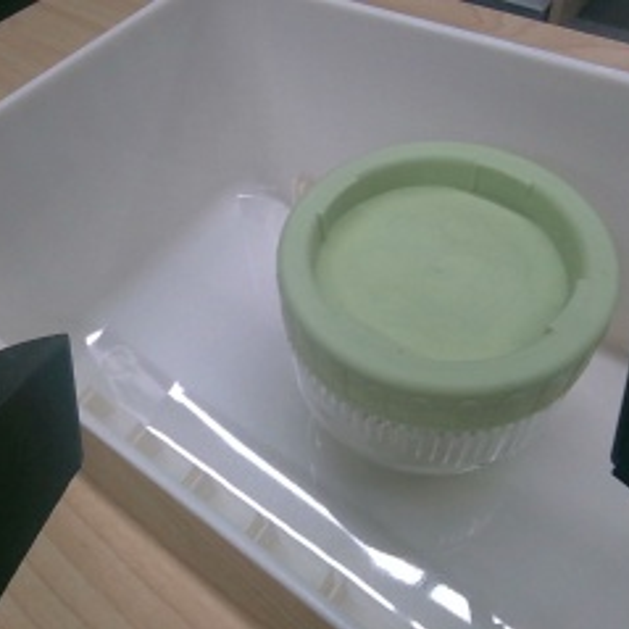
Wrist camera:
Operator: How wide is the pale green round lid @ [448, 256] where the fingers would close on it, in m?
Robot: Approximately 0.076 m.
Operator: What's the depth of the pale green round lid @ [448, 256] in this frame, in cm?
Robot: It's 14.7 cm away.
